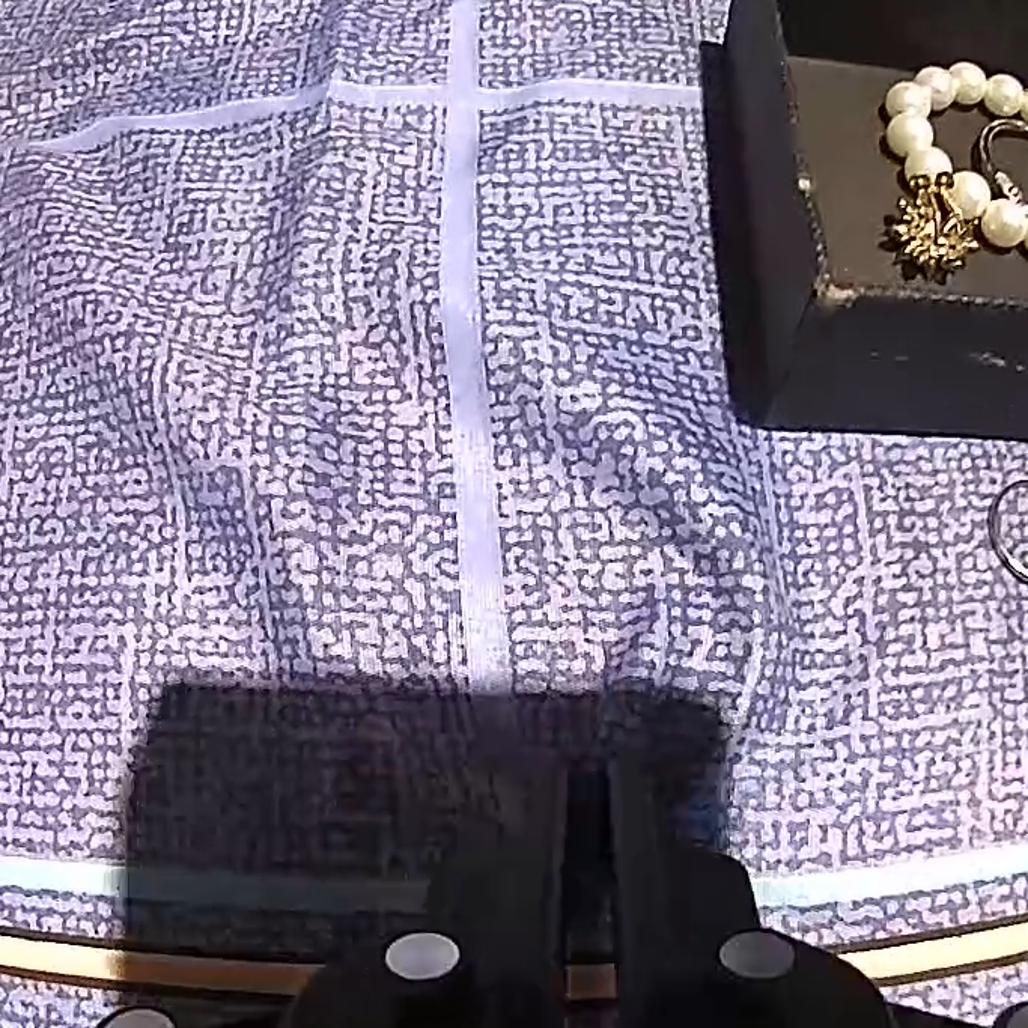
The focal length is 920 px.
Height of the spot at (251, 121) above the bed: 0.0 inches
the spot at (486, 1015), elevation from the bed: 2.0 inches
